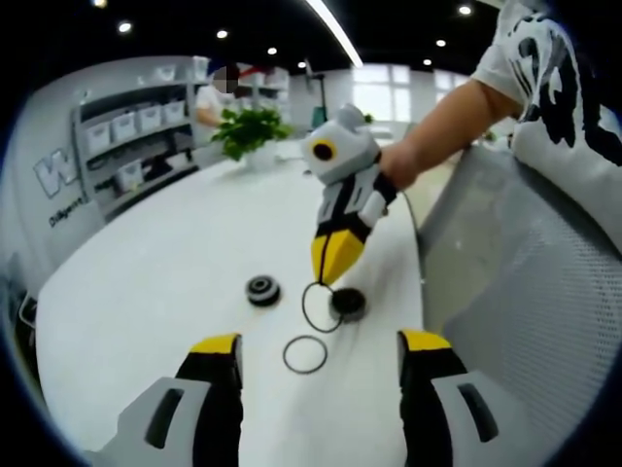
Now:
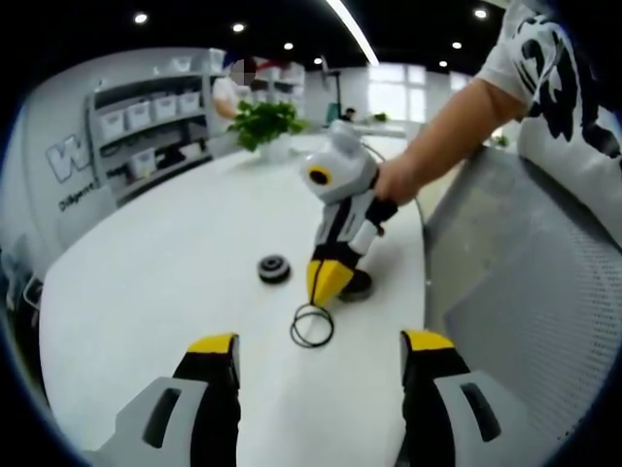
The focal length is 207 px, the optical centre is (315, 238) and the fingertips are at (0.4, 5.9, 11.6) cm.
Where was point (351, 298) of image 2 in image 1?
[346, 319]
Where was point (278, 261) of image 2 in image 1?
[266, 283]
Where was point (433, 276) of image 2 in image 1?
[429, 283]
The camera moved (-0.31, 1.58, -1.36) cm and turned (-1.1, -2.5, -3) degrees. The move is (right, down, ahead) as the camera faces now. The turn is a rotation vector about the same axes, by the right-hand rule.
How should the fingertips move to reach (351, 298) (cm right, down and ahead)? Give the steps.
Match in image 1: (346, 319)
Lens distortion: too large to triangulate
Depth ≈ 22.0 cm
Right of the camera ≈ 3.9 cm
Down from the camera ≈ 6.6 cm
Offset = (right, down, depth) − fingertips = (3.9, 6.6, 22.0) − (0.4, 5.9, 11.6) = (3.5, 0.7, 10.4) cm
Would closing now pinch that exact spot? no
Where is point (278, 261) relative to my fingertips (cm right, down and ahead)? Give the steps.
Match in image 1: (266, 283)
Lens distortion: small
Corrected for the turn = (266, 283) rotated by (1.1, 2.5, 3) degrees = (273, 276)
Disparity in y = 276 − 261 = 15 px
Pixels from centre = 276 − 238 = 38 px
Depth = (focal length × move down − pixels from centre × move ahead) / disparity = (207 × 1.58 − 38 × (-1.36)) / 15 = (327.06 − (-51.68)) / 15 = 378.74 / 15 = 25.2 cm
Right of the camera = (x − centre x) × depth / focal length = (278 − 315) × 25.2 / 207 = -4.5 cm
Down from the camera = (y − centre y) × depth / focal length = (261 − 238) × 25.2 / 207 = 2.8 cm
Offset = (right, down, depth) − fingertips = (-4.5, 2.8, 25.2) − (0.4, 5.9, 11.6) = (-4.9, -3.1, 13.6) cm
Would closing now pinch that exact spot? no
